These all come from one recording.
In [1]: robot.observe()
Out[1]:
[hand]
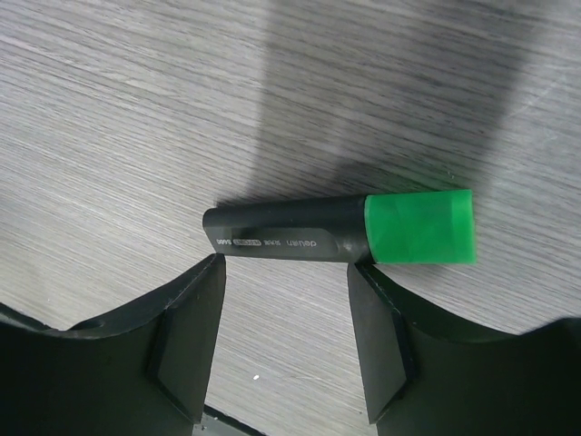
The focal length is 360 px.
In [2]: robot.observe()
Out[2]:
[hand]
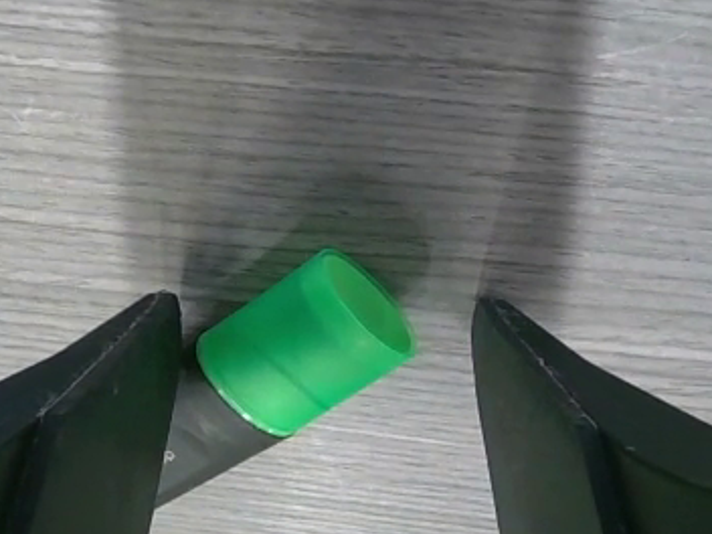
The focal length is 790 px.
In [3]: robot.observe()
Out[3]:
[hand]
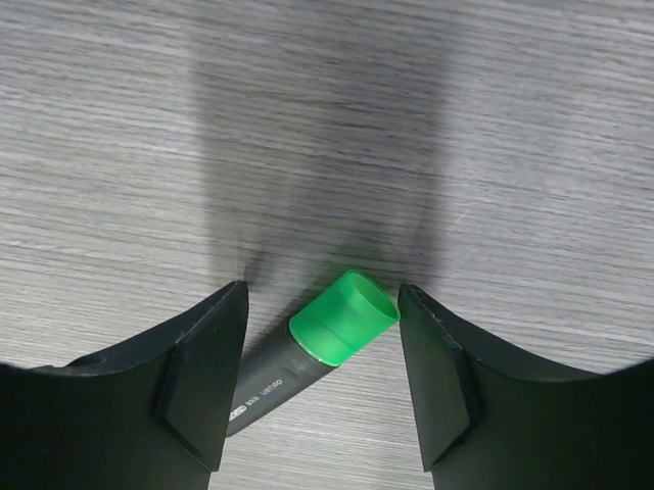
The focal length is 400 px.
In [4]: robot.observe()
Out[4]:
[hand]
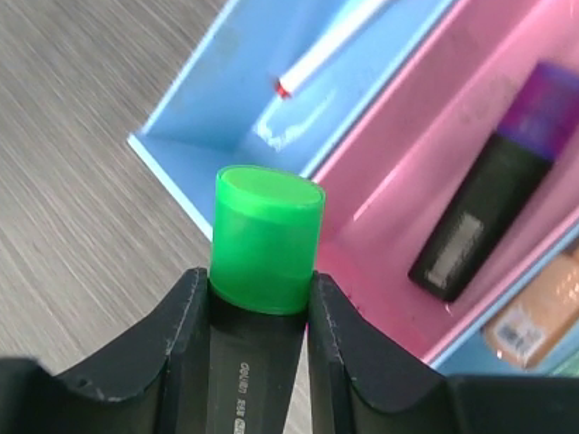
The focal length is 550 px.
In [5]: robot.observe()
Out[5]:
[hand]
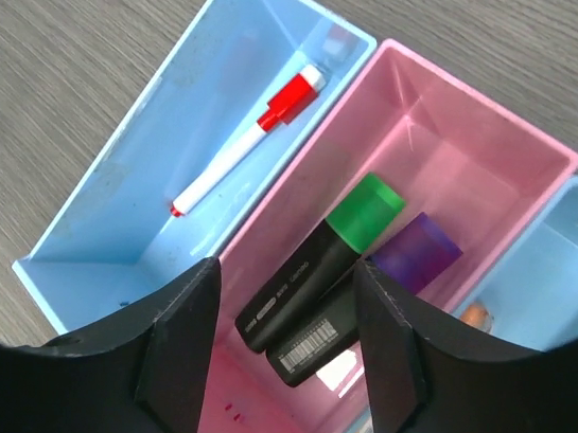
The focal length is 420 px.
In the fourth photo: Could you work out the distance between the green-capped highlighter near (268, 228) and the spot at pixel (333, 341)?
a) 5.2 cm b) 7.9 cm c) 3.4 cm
c
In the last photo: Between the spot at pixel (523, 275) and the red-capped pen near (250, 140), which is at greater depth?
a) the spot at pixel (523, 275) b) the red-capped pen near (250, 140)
b
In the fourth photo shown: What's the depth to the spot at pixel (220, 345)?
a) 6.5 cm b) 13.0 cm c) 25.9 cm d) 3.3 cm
b
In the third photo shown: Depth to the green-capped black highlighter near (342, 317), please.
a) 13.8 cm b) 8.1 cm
a
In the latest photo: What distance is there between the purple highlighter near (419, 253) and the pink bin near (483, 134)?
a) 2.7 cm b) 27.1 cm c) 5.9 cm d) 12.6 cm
c
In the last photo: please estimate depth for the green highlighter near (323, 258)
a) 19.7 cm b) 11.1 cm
a
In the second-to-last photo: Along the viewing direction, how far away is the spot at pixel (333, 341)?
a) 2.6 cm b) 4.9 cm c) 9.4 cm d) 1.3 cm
c
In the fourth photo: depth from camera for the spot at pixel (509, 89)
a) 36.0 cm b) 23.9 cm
b
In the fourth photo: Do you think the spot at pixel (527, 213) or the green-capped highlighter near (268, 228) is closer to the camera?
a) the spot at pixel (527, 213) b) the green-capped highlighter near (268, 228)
b
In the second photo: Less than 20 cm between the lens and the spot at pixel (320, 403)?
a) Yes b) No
a
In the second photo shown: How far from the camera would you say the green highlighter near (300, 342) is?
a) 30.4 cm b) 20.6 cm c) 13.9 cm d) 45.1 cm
c
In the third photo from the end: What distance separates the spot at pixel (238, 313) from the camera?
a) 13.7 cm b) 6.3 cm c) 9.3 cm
a
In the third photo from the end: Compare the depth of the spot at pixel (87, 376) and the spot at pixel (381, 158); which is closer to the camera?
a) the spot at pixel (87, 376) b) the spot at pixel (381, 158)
a
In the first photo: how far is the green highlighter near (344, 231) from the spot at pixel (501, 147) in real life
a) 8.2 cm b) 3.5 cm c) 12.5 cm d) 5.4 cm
d
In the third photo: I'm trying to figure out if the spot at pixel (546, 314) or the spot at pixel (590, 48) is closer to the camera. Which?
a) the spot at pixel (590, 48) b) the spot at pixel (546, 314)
a
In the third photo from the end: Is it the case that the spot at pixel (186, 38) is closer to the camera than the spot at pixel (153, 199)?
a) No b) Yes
b
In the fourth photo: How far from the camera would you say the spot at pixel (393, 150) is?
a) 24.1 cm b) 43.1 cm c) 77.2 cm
a
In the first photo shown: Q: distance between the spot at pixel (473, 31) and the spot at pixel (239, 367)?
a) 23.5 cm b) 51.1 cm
a
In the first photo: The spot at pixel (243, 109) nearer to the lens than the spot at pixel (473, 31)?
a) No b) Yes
a
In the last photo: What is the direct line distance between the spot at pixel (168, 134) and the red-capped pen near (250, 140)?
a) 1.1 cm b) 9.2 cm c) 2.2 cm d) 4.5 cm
d
